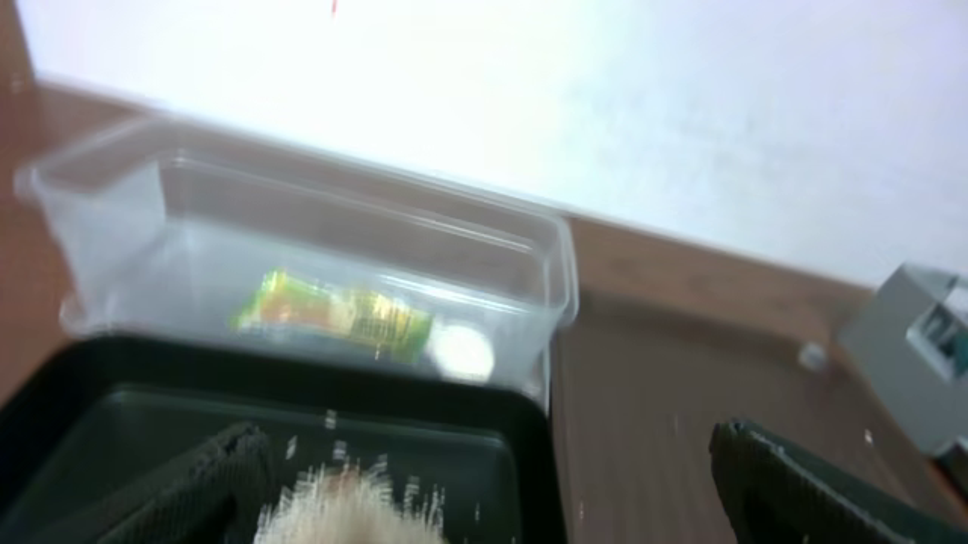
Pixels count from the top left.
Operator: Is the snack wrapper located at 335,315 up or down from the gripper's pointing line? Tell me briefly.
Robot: Move the gripper down.
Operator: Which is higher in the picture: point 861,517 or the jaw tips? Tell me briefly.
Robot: In the picture, the jaw tips appear higher than point 861,517.
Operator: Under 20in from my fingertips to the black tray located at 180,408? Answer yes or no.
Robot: yes
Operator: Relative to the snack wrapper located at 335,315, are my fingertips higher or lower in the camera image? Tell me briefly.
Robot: In the camera image, the fingertips appear lower than the snack wrapper located at 335,315.
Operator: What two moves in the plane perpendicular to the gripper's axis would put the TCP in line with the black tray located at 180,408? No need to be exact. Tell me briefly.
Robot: The gripper should go 7in to the left and 5in down.
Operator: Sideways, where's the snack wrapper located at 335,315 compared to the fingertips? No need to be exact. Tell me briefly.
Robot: 4in to the left.
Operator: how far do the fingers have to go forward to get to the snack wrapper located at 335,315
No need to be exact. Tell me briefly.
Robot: About 9in, forward only.
